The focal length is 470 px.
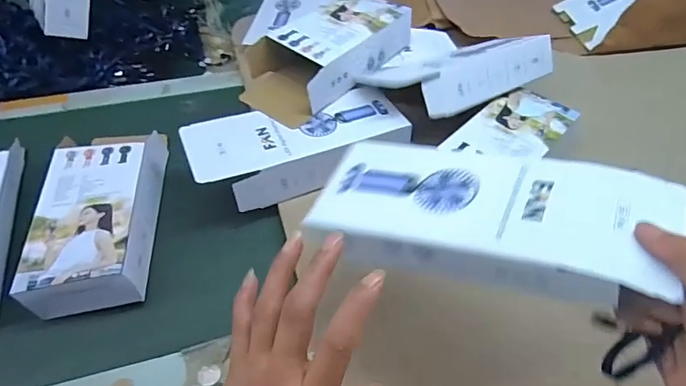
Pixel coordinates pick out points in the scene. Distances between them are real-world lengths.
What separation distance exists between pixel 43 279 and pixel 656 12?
896 millimetres

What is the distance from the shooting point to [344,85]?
0.594 meters

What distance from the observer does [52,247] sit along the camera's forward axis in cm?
45.5

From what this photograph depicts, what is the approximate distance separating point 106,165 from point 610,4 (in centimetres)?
83.1

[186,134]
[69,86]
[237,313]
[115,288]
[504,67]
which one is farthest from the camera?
[69,86]

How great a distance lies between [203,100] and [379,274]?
0.527 meters

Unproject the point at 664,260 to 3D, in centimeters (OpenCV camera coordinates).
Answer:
(18.3, 3.8, 26.0)

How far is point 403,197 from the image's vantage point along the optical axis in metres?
0.358

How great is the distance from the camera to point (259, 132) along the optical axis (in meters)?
0.545

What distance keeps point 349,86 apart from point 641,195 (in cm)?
38.0

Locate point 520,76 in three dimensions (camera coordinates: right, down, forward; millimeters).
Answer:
(230, -151, 597)

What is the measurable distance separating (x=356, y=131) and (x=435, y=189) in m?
0.216

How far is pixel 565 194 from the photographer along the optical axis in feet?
1.024

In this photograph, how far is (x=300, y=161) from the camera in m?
0.524

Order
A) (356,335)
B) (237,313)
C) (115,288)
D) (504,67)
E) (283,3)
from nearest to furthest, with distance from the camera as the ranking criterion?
1. (356,335)
2. (237,313)
3. (115,288)
4. (504,67)
5. (283,3)

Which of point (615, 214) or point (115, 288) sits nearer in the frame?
point (615, 214)

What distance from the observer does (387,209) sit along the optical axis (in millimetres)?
356

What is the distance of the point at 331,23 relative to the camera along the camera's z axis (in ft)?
2.009

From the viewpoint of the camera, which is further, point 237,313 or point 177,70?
point 177,70

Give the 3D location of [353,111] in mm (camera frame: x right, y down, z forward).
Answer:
(13, -101, 576)

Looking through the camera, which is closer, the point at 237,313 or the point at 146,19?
the point at 237,313

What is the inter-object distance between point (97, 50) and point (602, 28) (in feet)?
2.691

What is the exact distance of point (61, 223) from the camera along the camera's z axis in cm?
47.4
